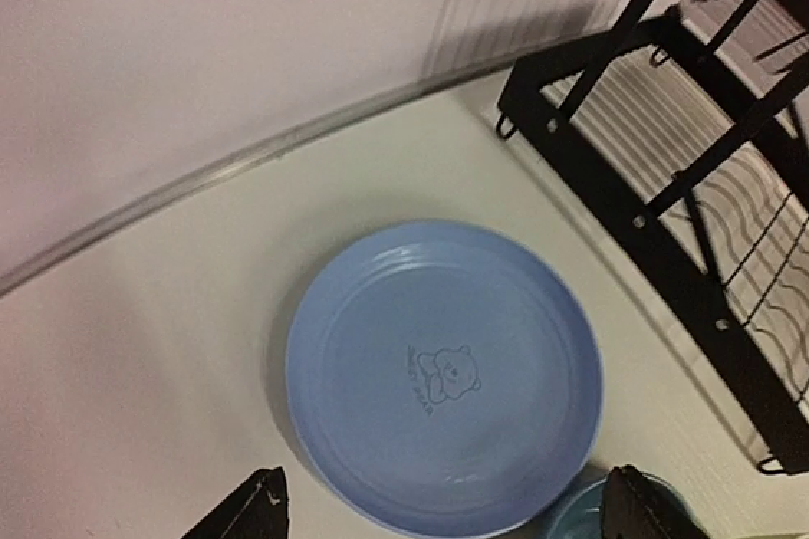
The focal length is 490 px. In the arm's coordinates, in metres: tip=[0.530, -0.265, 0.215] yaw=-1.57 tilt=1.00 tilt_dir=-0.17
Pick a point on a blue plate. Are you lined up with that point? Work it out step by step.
Blue plate: at (446, 393)
Spot straight below the gripper: (364, 506)
Gap right in the picture: about 0.049 m
Gap up in the picture: about 0.073 m
Picture right, in the arm's axes = (cos(yaw), sin(yaw)) = (cos(-1.57), sin(-1.57)) = (0.001, -1.000)
Picture up, in the arm's axes = (-sin(yaw), cos(yaw)) = (1.000, 0.001)
Move = gap right * picture right + gap up * picture up = 0.049 * (0.001, -1.000) + 0.073 * (1.000, 0.001) = (0.073, -0.049) m
Target = tip + move = (0.530, -0.265) + (0.073, -0.049) = (0.603, -0.314) m
Distance to move = sqrt(0.073^2 + (-0.049)^2) = 0.088 m
Lined up (within 0.02 m)? 0.088 >= 0.02, so no
